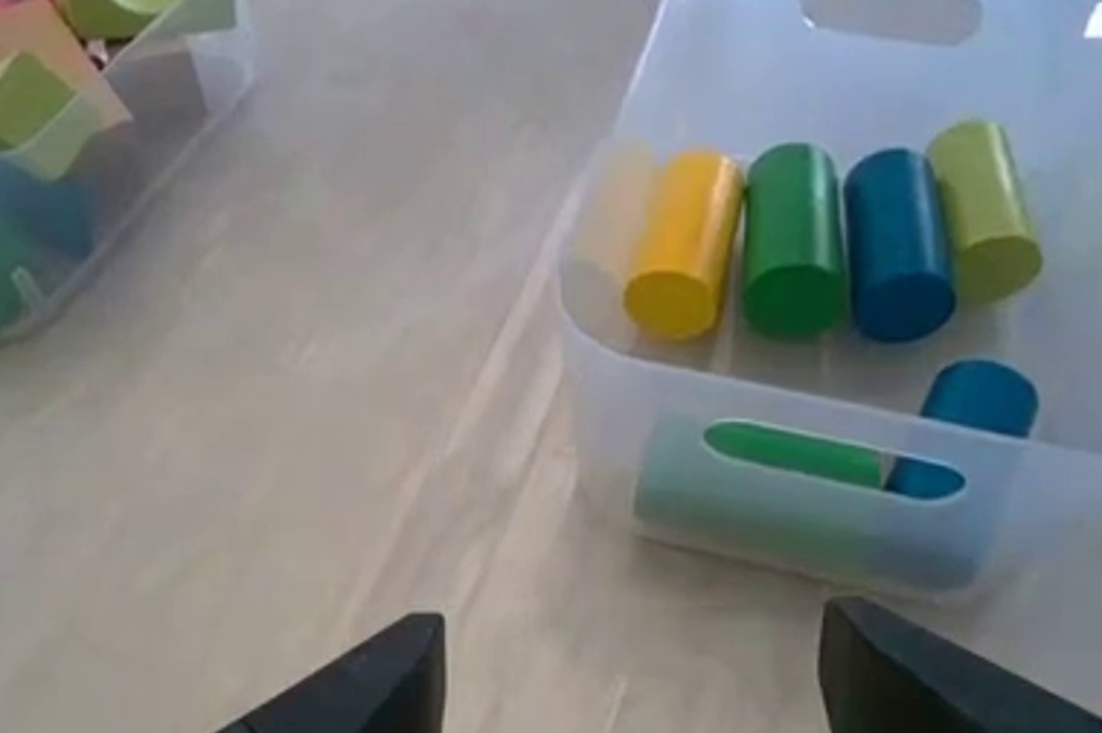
Estimate, in the real 3D scene, the distance from the green cylinder at pixel (792, 187) to the blue cylinder at pixel (902, 301). Measure in centimeters. Round it. 5
Tell me the width of the blue cylinder at pixel (902, 301) in the real world. Measure in centimeters. Round it. 3
Edge to edge, how wide is the yellow cylinder at pixel (670, 298)? Measure in centimeters. Round it. 3
